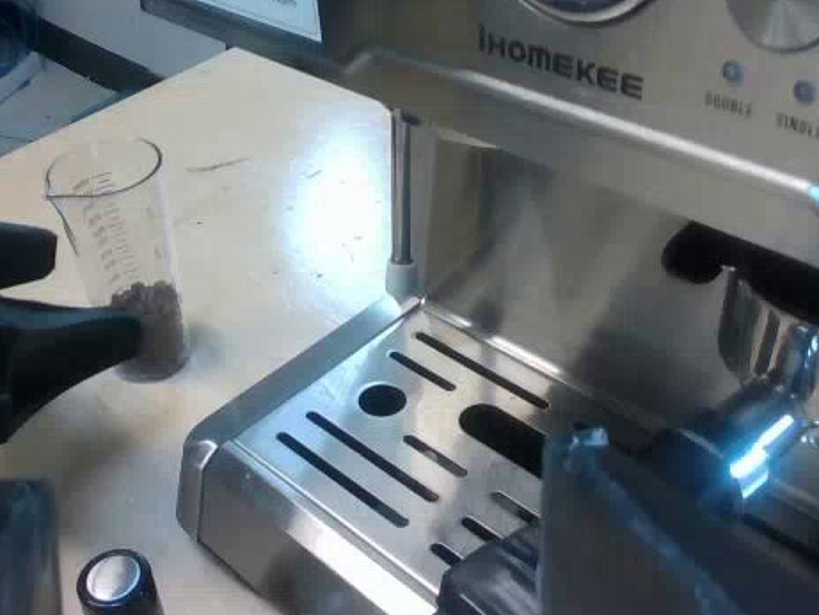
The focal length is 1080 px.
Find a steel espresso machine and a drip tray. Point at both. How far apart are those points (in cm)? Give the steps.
Steel espresso machine: pixel (571, 374), depth ≈ 42.2 cm
Drip tray: pixel (377, 459), depth ≈ 40.1 cm
Gap across the image ≈ 8.3 cm
Depth gap = 42.2 - 40.1 = 2.1 cm
Total distance = √(gap across the image² + depth gap²) = √(8.3² + 2.1²) = 8.6 cm
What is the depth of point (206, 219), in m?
0.646
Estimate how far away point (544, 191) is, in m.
0.389
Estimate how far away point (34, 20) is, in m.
2.516
